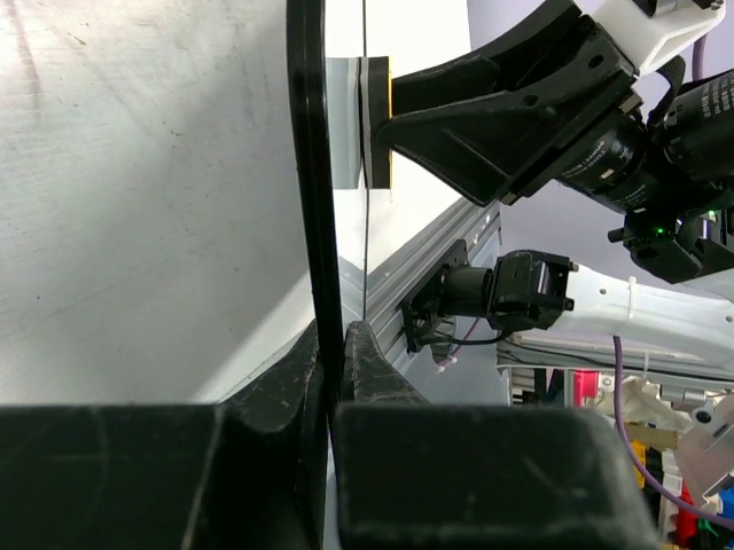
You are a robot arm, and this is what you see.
how far away is pixel (588, 274) from the camera in this shot
In millimeters, please. 473
Who is nearer to the camera, pixel (263, 283) or pixel (482, 75)? pixel (482, 75)
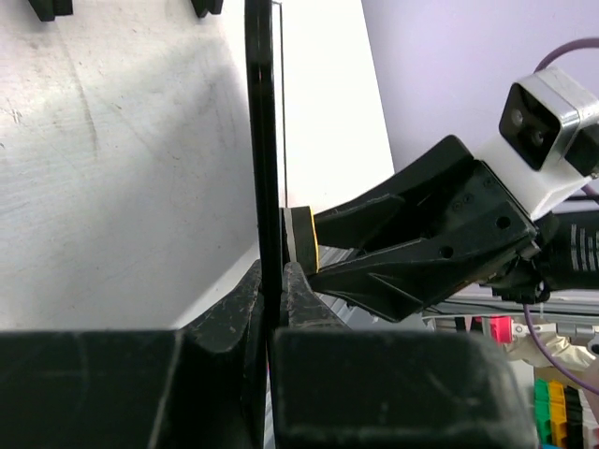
how far away is pixel (323, 383) from the camera in this shot
In millimeters, please. 32
Who is nearer to the camera, pixel (279, 61) or pixel (155, 316)? pixel (155, 316)
